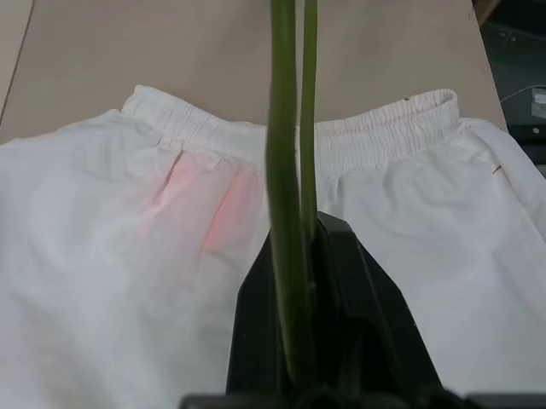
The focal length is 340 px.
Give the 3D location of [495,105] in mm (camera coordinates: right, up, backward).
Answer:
(171, 77, -249)

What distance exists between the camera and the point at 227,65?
265 millimetres

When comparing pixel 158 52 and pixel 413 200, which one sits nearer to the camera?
pixel 413 200

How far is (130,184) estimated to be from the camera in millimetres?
223

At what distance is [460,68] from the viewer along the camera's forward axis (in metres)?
0.261

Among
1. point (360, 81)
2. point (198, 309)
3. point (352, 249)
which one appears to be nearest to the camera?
point (352, 249)

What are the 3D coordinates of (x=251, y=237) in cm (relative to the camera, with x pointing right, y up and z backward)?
(-1.2, -1.9, -20.7)

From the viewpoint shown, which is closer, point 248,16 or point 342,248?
point 342,248

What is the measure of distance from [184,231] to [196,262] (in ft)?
0.071

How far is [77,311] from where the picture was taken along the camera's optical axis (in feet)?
0.632

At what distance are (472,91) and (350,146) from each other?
0.115 meters

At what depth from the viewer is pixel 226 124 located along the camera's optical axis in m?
0.231

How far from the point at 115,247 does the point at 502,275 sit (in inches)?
9.42

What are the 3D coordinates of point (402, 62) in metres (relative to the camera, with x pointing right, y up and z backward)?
(0.105, 0.115, -0.263)

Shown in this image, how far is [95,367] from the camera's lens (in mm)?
182

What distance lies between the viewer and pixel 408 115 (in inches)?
8.93

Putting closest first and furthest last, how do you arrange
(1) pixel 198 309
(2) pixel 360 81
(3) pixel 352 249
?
(3) pixel 352 249
(1) pixel 198 309
(2) pixel 360 81

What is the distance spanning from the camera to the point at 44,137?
0.212 m

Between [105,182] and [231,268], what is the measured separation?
100mm

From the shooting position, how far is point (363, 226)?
21.0 cm

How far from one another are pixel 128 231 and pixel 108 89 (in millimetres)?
126

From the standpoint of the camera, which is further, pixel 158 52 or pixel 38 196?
pixel 158 52

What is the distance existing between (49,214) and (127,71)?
12.9 cm
